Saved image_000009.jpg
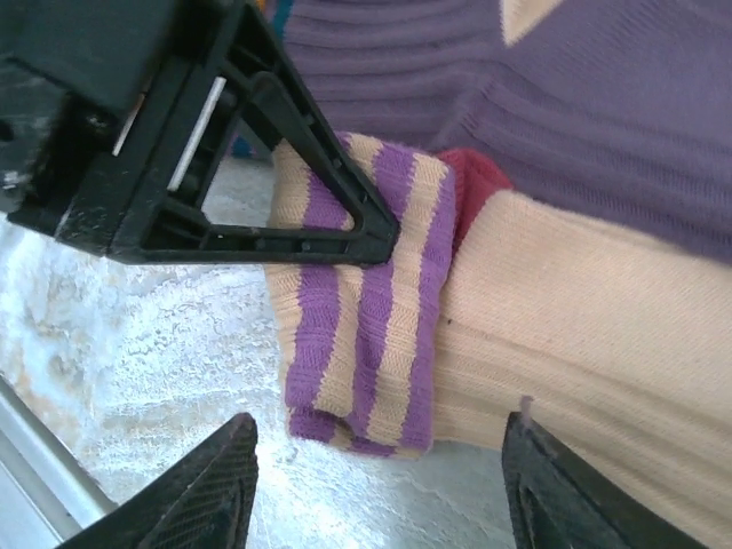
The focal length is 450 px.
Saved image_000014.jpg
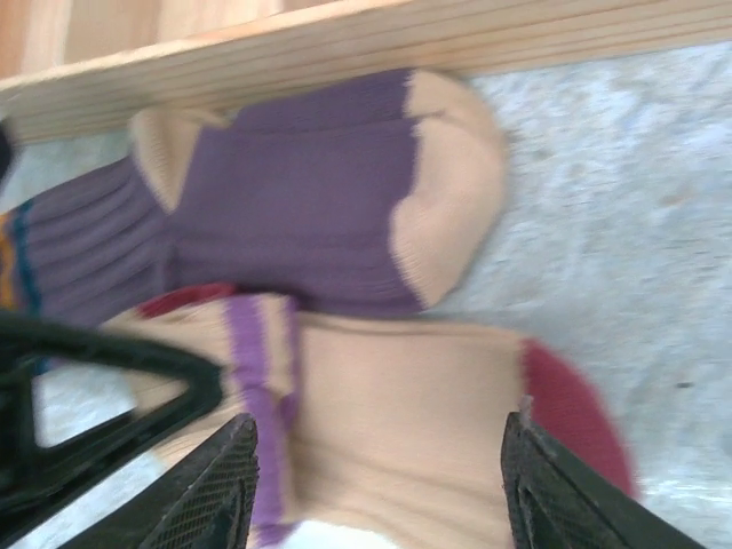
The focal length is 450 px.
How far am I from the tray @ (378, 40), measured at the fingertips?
13.6 centimetres

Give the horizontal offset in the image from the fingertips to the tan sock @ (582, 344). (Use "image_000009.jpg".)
6.0 centimetres right

